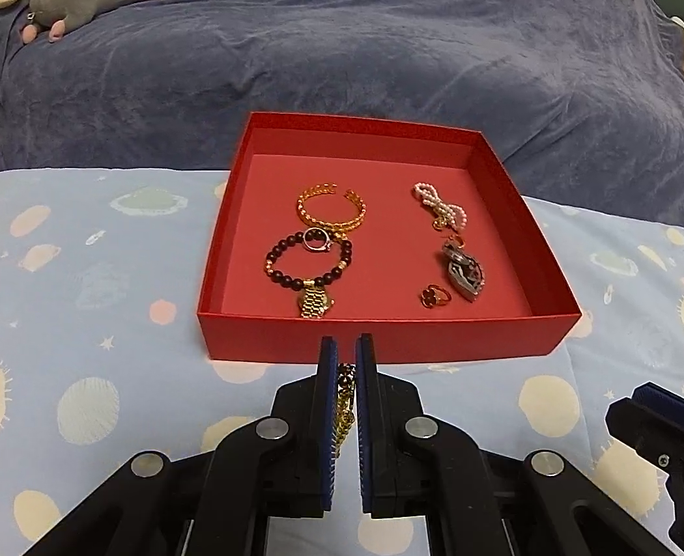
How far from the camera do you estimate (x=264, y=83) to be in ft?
2.360

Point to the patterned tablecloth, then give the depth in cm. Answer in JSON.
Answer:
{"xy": [23, 399], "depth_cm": 19.6}

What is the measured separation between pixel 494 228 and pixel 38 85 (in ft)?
3.269

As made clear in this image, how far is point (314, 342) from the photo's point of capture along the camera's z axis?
0.755 ft

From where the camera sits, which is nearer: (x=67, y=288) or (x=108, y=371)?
(x=108, y=371)

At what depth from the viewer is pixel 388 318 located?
0.920 feet

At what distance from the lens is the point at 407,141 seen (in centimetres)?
39.4

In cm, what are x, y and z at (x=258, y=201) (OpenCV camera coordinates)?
(-7.4, -6.7, 34.8)

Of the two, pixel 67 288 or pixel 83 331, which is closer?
pixel 83 331

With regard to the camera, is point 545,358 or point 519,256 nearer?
point 545,358

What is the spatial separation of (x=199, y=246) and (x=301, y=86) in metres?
0.546

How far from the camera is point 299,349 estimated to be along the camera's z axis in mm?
236

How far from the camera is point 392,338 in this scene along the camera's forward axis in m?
0.232

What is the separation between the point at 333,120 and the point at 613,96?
82.5 cm

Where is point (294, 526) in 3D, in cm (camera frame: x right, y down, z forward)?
(-2.5, 13.1, 18.2)

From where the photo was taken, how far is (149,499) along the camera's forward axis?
0.057 m

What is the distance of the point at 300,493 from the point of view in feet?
0.217

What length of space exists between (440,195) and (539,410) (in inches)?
8.93
